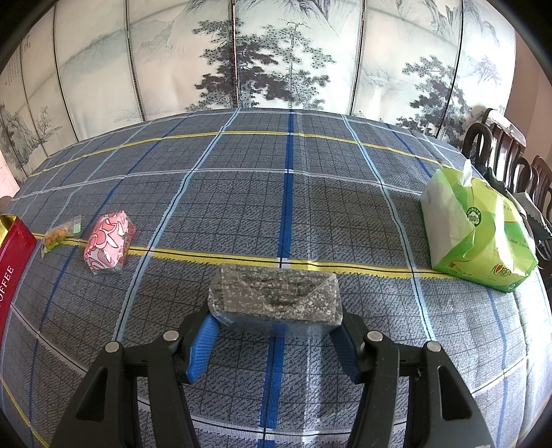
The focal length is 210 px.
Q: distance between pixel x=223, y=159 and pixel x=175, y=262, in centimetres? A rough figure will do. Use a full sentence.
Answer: The estimated distance from pixel x=175, y=262 to pixel x=223, y=159 is 14 cm.
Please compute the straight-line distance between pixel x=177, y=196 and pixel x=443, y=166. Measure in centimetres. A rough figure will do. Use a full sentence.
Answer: In the real scene, pixel x=177, y=196 and pixel x=443, y=166 are separated by 40 cm, point to point.
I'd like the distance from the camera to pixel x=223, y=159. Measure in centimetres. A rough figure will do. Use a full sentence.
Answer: The image puts pixel x=223, y=159 at a depth of 23 cm.
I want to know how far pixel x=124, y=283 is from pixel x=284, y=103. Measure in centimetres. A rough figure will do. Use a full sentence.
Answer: The actual distance between pixel x=124, y=283 and pixel x=284, y=103 is close to 86 cm.
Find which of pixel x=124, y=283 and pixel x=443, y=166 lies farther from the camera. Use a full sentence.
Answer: Comparing pixel x=124, y=283 with pixel x=443, y=166, the object at greater depth is pixel x=443, y=166.
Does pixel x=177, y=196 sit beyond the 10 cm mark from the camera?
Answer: Yes.
